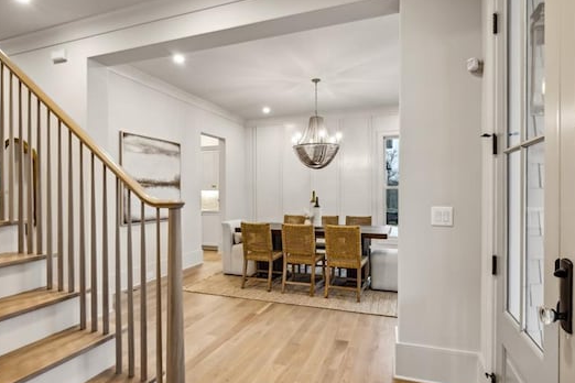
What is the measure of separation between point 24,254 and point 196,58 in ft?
9.44

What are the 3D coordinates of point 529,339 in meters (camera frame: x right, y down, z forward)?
(0.93, 0.57, 1.37)

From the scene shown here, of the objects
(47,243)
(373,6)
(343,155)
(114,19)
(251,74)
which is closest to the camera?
(47,243)

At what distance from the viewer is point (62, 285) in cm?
203

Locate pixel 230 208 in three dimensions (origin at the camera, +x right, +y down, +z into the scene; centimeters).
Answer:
(-115, 34, 683)

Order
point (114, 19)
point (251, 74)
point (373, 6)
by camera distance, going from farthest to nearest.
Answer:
point (251, 74) → point (114, 19) → point (373, 6)

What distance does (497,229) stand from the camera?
6.03 feet

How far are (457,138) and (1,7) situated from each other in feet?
12.4

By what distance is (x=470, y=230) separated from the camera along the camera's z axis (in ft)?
7.16

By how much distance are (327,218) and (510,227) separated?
13.6ft

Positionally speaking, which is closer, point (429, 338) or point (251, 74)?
point (429, 338)

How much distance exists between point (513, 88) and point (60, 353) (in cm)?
259

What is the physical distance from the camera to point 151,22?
9.40 feet

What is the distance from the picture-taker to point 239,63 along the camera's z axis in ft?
13.8

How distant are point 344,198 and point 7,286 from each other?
5.66 meters

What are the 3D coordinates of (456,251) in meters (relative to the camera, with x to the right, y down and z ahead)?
(1.06, 0.38, 2.21)

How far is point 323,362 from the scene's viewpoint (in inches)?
102

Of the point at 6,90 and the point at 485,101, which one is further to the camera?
the point at 6,90

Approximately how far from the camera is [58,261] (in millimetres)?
2032

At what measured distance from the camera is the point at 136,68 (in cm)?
441

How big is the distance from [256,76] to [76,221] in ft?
9.43

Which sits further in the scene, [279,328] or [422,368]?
[279,328]

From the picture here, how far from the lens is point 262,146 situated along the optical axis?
734cm
